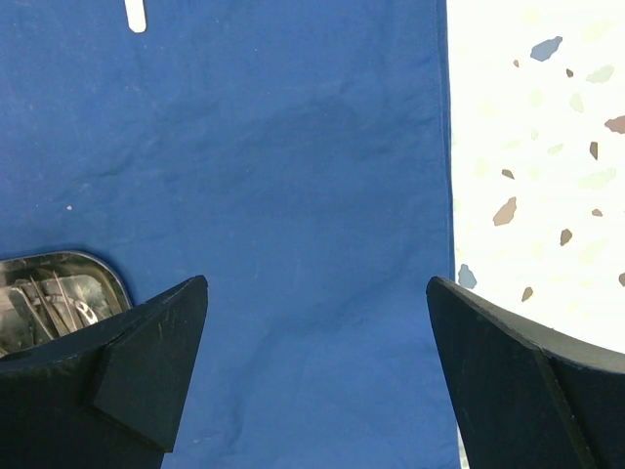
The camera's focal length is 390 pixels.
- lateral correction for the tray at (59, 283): 18.4 cm left
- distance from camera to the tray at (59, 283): 26.9 cm
